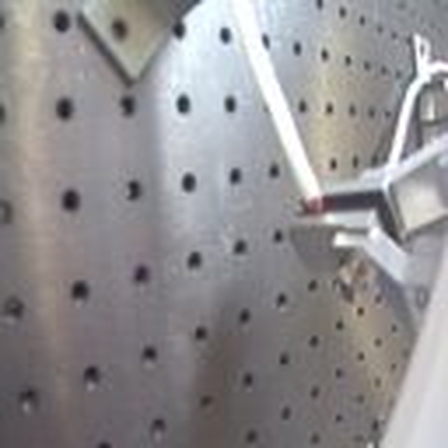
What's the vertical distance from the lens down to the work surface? 5.2 inches.
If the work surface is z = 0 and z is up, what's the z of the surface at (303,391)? 0.0 inches.
